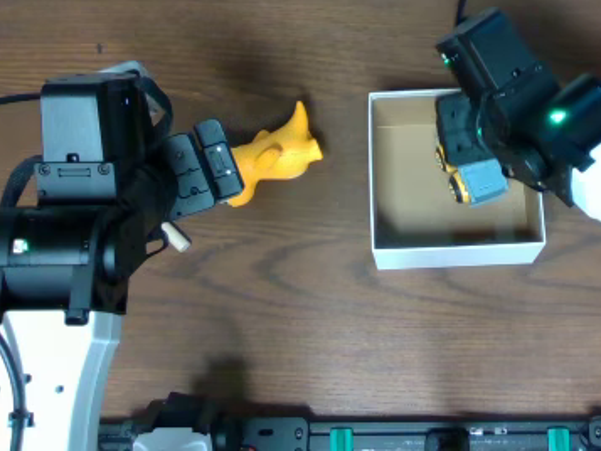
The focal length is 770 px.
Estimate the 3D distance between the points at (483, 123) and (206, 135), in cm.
23.2
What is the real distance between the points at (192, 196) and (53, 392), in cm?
22.3
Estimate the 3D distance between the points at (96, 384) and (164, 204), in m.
0.161
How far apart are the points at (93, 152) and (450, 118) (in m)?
0.323
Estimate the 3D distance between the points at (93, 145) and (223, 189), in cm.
16.6
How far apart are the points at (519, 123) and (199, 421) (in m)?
0.403
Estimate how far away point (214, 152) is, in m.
0.628
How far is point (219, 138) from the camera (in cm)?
63.2
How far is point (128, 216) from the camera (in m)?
0.473
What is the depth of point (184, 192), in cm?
61.3
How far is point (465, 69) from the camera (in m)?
0.595
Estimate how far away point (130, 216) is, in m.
0.473
